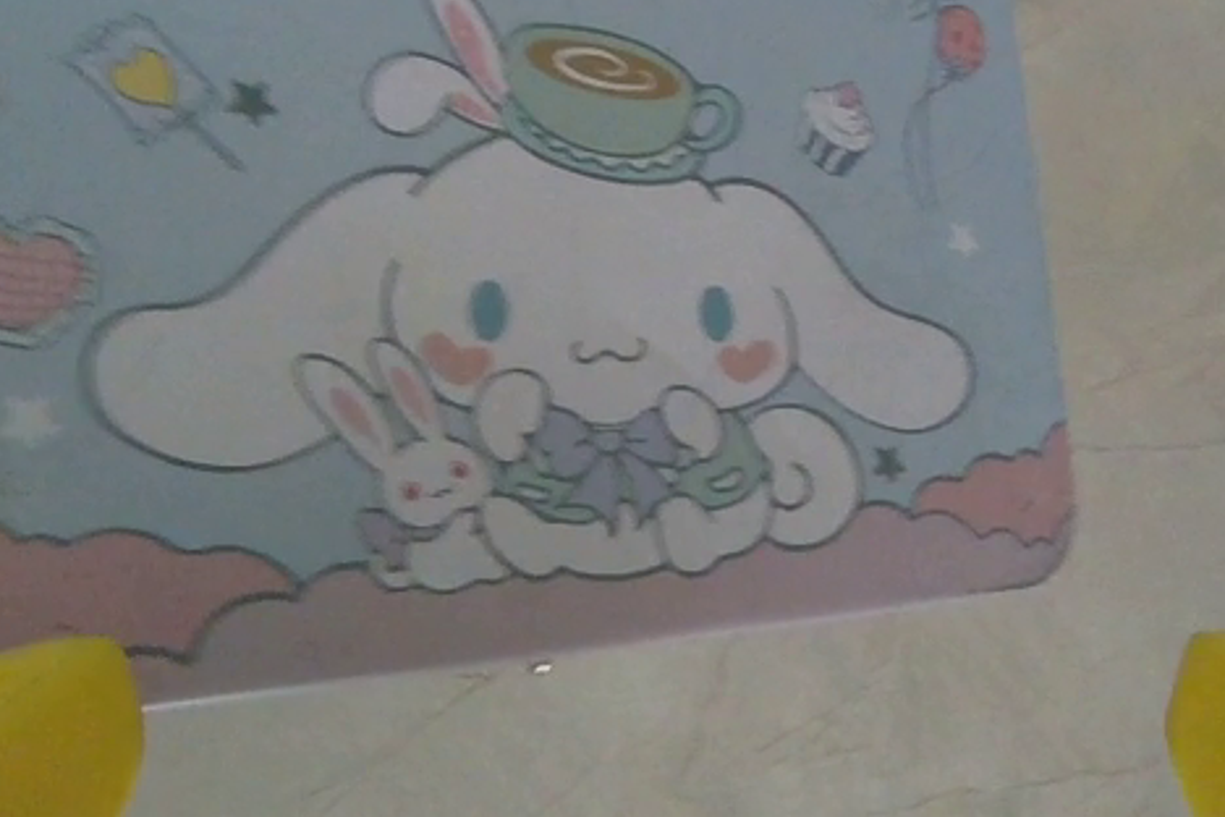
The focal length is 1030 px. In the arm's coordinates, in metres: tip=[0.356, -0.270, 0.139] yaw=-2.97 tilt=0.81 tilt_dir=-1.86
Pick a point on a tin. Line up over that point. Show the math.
Tin: at (454, 195)
Going straight down, the gripper lands at: (507, 657)
Error right in the picture: about -0.011 m
Error up in the picture: about 0.060 m
Picture right, in the arm's axes = (cos(yaw), sin(yaw)) = (cos(-2.97), sin(-2.97)) = (-0.985, -0.171)
Picture up, in the arm's axes = (-sin(yaw), cos(yaw)) = (0.171, -0.985)
Move = error right * picture right + error up * picture up = -0.011 * (-0.985, -0.171) + 0.060 * (0.171, -0.985) = (0.021, -0.057) m
New position = tip + move = (0.356, -0.270) + (0.021, -0.057) = (0.377, -0.327) m
Length of the move = sqrt(0.021^2 + (-0.057)^2) = 0.061 m
Lined up before the move (within 0.02 m)? 0.061 >= 0.02, so no
